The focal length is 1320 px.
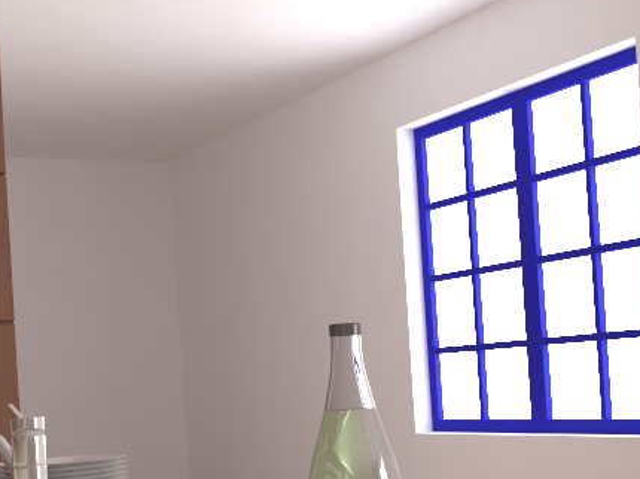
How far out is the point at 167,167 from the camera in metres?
8.93

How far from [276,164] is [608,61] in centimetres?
279

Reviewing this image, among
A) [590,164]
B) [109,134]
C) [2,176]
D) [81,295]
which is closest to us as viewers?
[2,176]

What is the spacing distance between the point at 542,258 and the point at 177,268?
12.9 ft

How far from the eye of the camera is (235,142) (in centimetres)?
794

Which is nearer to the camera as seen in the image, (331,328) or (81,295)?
(331,328)

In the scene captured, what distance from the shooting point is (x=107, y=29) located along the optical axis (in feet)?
18.5

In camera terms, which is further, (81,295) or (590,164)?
(81,295)

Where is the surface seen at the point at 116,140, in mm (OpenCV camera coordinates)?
(-1216, -587, 8091)

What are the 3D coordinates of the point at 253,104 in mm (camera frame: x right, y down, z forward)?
(-355, -724, 7275)

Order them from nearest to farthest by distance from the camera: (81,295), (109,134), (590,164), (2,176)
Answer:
(2,176) → (590,164) → (109,134) → (81,295)

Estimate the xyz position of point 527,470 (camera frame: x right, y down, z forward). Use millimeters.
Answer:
(847, 943, 5296)

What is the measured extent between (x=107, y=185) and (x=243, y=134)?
131cm

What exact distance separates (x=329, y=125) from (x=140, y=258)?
7.80 feet

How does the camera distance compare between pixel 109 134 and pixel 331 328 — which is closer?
pixel 331 328

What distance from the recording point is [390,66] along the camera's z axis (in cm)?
629

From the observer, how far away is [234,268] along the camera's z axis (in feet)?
26.2

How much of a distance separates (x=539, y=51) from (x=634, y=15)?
0.57 m

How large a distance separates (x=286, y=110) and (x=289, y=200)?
19.1 inches

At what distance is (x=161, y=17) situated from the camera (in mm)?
5489

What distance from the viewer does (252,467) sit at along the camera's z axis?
779cm

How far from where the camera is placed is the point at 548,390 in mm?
5360

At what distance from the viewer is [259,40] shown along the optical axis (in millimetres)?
5939
